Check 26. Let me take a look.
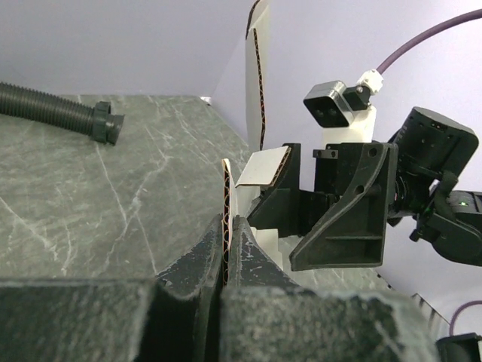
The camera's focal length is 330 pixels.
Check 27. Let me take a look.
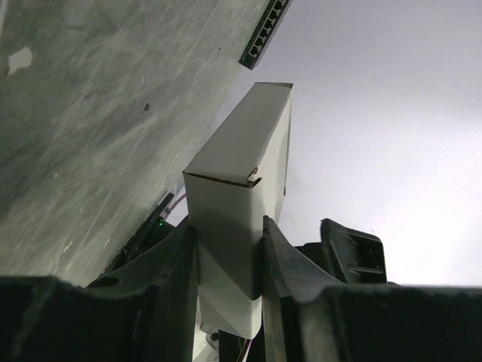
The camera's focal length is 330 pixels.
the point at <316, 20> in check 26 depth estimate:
71 centimeters
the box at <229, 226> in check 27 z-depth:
12 centimeters
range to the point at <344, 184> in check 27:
76 centimeters
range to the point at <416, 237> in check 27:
79 centimeters
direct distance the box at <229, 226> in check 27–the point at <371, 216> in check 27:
74 centimeters
